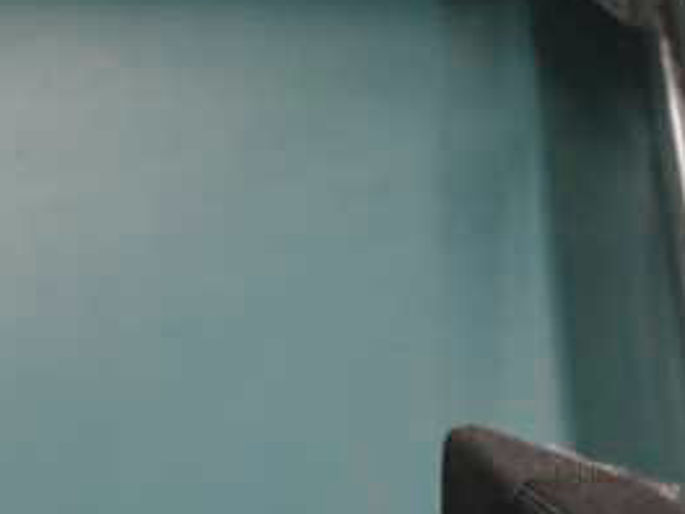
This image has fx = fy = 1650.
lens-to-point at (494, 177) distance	30.9 cm.
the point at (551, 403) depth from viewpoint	28.5 cm.
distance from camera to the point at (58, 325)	28.0 cm.
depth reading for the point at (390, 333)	28.8 cm.
